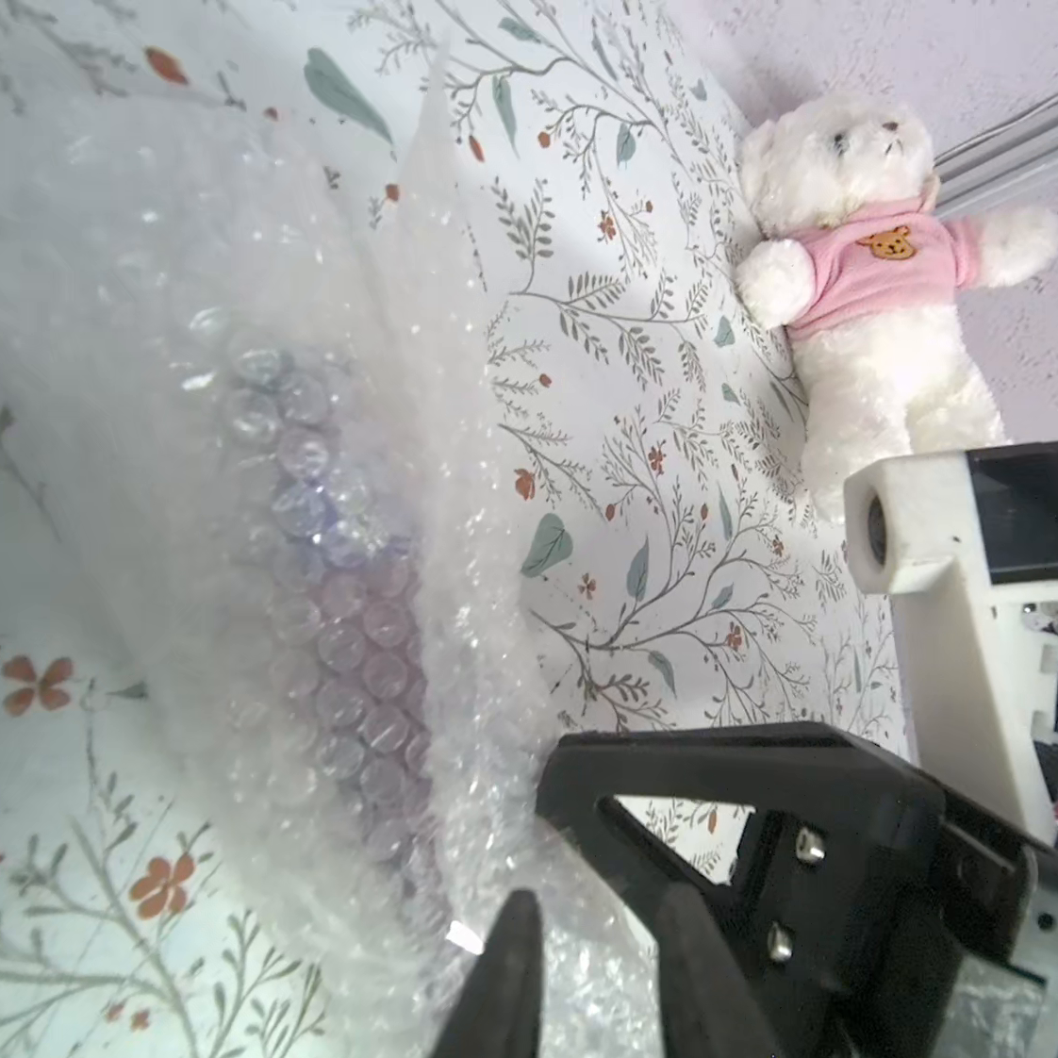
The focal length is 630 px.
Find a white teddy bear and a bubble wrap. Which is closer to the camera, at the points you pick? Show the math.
White teddy bear: at (857, 269), depth: about 42.6 cm
Bubble wrap: at (279, 454), depth: about 13.4 cm
Depths: 13.4 < 42.6
Closer: bubble wrap
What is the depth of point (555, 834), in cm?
14.7
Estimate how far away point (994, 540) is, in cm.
14.2
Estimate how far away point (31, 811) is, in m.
0.123
